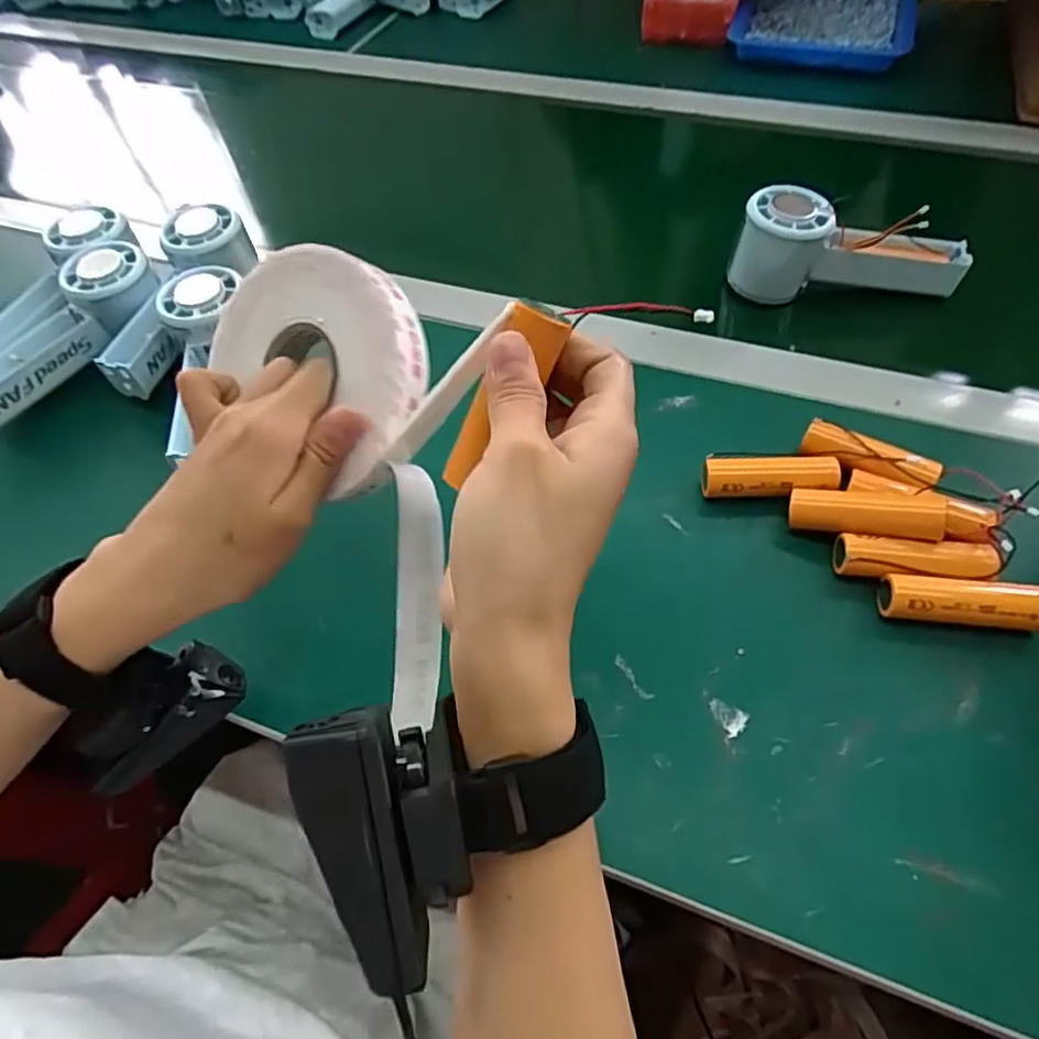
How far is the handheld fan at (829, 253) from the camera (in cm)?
46.6
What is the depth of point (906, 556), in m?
0.33
